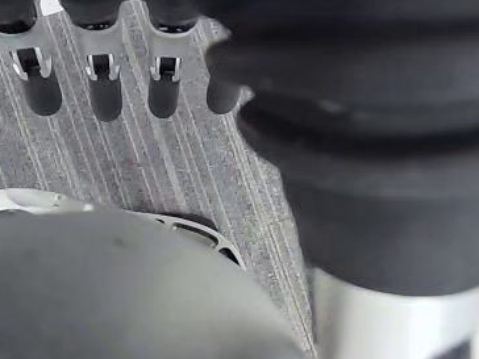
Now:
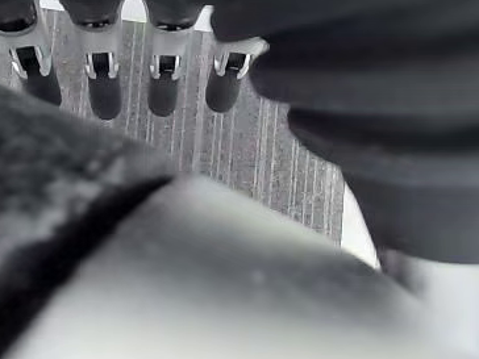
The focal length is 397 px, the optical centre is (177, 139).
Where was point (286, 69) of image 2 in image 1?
on the gripper
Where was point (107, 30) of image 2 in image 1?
on the gripper
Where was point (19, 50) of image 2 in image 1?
on the gripper
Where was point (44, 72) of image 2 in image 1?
on the gripper
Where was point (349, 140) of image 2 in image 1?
on the gripper
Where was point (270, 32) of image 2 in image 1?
on the gripper
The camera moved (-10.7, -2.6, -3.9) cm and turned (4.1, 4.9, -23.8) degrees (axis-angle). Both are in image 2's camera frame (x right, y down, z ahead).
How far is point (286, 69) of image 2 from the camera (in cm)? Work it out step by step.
In image 1: it moves with the camera, so can't triangulate
Depth ≈ 6.8 cm
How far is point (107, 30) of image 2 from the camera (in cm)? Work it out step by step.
In image 1: it moves with the camera, so can't triangulate
Depth ≈ 15.1 cm
